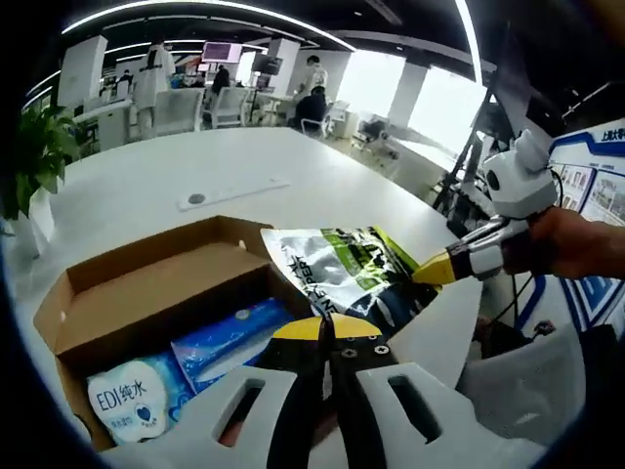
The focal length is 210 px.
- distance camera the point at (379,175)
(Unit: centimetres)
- About 80.8 centimetres
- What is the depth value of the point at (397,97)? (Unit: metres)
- About 4.097 metres
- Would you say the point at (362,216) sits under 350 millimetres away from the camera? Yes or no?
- No
